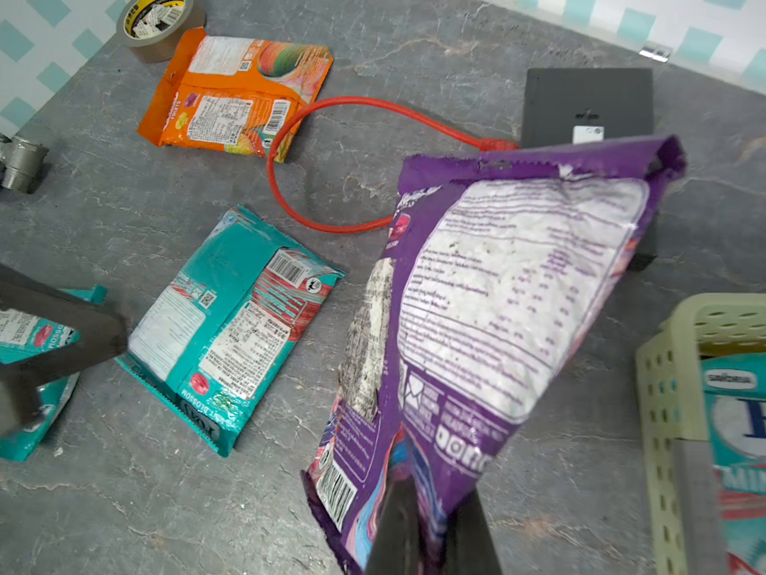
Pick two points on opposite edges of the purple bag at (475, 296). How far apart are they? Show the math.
Actual span ≈ 14.3 cm
Endpoints: (337, 558), (554, 147)
Apparent span = √((554 - 337)² + (558 - 147)²) = 465 px
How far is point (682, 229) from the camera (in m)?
0.276
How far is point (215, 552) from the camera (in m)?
0.252
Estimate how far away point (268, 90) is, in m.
0.355
